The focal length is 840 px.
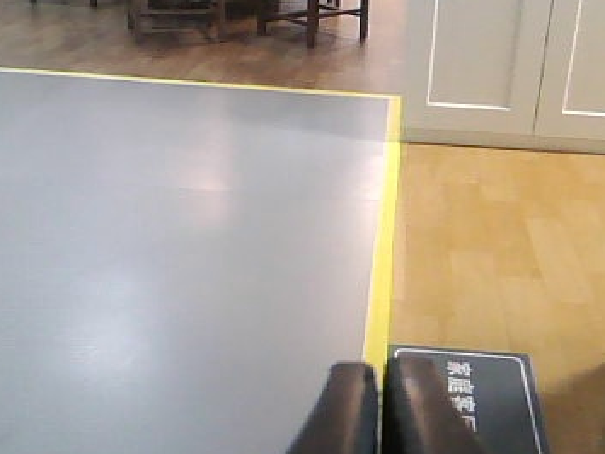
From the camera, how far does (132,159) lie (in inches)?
108.99

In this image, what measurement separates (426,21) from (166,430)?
1786mm

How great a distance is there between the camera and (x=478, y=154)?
285.9 centimetres

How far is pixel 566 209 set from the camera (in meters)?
2.449

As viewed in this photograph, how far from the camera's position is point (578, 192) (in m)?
2.565

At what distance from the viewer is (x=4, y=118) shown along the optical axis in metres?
3.095

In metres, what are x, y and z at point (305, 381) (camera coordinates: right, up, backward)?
(0.007, -0.311, -1.698)

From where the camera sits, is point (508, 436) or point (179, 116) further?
point (179, 116)

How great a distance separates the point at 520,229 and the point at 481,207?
0.561 feet

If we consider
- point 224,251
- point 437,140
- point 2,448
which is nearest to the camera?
point 2,448

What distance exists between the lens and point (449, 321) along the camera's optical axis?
1.920 meters

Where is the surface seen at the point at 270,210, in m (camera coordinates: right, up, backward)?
(-0.092, 0.046, -2.361)

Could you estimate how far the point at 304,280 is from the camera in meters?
2.031

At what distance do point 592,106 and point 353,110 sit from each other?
0.915 m

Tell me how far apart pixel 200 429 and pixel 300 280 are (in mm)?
565

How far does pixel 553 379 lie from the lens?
1.720 m

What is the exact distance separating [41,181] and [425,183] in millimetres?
1155

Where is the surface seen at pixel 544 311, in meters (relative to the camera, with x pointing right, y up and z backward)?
(0.573, -0.201, -1.952)

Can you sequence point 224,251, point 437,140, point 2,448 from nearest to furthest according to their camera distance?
point 2,448, point 224,251, point 437,140

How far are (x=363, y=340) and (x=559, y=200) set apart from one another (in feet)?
3.321

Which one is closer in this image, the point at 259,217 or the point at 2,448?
the point at 2,448

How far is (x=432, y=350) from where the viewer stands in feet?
5.958

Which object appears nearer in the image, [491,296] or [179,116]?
[491,296]
